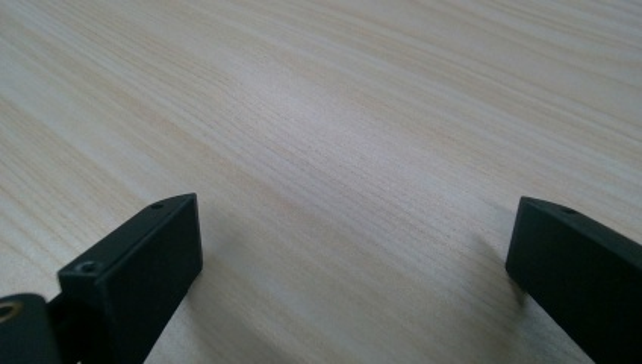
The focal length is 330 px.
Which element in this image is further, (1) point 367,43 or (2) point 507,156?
(1) point 367,43

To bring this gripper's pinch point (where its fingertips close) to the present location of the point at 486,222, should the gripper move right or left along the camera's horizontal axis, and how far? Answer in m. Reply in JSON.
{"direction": "right", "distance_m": 0.045}

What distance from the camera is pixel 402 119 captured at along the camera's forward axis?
0.407 feet

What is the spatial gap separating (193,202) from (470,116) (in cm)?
10.3

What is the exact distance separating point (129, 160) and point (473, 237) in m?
0.119

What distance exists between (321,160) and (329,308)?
4.9cm

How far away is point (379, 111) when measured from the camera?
0.411 feet

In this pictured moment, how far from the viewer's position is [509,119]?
124 mm

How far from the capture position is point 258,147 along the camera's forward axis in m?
0.118

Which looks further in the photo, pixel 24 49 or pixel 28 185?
pixel 24 49

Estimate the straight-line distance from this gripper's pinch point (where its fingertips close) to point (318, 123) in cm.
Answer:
3.1

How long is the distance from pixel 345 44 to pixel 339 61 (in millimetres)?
10

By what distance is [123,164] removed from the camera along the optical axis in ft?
0.376

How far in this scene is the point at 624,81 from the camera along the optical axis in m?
0.133

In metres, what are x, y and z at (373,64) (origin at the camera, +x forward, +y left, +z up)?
(0.136, -0.022, 0.049)

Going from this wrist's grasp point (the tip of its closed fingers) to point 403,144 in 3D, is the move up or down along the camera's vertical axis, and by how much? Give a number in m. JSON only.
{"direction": "up", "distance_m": 0.020}

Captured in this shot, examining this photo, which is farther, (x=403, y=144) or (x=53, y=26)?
(x=53, y=26)

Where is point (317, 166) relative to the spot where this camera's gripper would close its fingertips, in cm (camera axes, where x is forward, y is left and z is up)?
(0.2, 1.0, 1.2)

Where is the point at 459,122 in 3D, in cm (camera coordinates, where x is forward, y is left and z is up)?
(12.3, -5.2, 2.2)

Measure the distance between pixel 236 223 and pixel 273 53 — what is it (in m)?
0.076

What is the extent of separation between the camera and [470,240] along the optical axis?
4.05 inches

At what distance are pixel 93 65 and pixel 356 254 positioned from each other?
5.18 inches

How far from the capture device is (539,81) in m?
0.133

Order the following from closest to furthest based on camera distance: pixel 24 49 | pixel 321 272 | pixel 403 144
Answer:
1. pixel 321 272
2. pixel 403 144
3. pixel 24 49

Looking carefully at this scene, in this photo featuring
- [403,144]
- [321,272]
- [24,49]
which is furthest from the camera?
[24,49]

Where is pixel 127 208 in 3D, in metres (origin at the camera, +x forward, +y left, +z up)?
(0.107, 0.063, -0.009)

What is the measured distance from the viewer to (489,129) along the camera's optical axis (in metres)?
0.122
